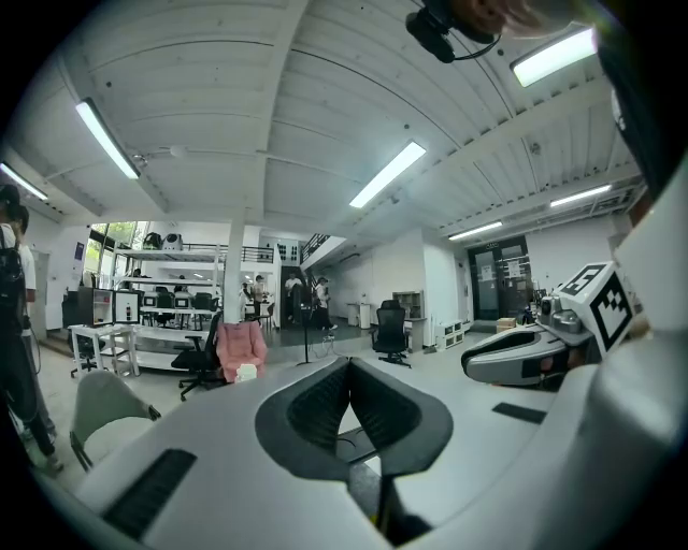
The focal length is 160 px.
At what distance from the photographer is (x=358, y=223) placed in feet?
11.115

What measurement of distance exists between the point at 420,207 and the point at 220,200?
11.894ft

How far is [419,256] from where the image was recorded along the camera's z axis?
346.8 cm

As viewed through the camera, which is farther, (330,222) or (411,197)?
(330,222)

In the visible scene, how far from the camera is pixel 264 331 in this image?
3.938 m

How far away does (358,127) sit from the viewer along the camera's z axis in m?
1.288

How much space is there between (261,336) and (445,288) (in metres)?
3.982

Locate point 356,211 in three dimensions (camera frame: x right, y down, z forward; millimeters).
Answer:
(170, -1265, 2989)

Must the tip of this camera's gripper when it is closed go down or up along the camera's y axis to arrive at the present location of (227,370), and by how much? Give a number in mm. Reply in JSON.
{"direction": "down", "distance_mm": 1016}

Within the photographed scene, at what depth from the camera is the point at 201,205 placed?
88.97 inches

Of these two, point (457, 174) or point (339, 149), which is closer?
point (339, 149)

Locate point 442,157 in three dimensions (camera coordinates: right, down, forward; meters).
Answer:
(1.174, -1.485, 1.579)

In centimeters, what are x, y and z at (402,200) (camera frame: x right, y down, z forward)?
(87.3, -121.7, 237.1)

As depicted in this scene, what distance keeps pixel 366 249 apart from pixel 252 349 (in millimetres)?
4059

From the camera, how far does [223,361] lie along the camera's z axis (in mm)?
1452

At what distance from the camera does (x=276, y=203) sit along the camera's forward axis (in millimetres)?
2595

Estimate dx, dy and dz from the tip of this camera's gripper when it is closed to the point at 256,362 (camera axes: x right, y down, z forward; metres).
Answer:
(-1.125, 1.001, 1.600)

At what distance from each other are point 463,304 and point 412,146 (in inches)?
180.43

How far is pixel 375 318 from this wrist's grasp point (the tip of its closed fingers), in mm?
4688

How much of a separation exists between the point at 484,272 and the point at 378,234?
3.541 meters

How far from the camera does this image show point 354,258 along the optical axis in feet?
18.082

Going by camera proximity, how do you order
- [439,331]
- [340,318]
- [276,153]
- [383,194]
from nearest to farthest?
1. [276,153]
2. [383,194]
3. [439,331]
4. [340,318]

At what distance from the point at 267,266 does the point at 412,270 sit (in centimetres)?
557.6

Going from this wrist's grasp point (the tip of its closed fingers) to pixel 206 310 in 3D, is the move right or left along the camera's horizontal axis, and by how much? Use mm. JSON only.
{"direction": "left", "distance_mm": 1898}

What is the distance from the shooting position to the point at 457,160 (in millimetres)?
1521

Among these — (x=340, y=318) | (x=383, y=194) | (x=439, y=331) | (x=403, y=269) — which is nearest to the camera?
(x=383, y=194)

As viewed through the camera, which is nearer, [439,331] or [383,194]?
[383,194]
